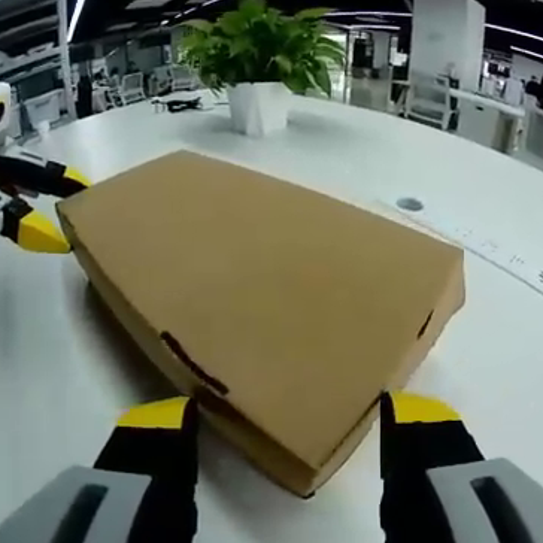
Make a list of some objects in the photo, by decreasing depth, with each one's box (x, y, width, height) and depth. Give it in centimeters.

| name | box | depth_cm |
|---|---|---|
| white office chair | [149, 66, 23, 31] | 515.1 |
| white office chair | [170, 66, 27, 25] | 497.2 |
| white office chair | [101, 85, 24, 24] | 454.8 |
| white office chair | [121, 73, 27, 31] | 447.7 |
| white office chair | [404, 75, 47, 55] | 271.6 |

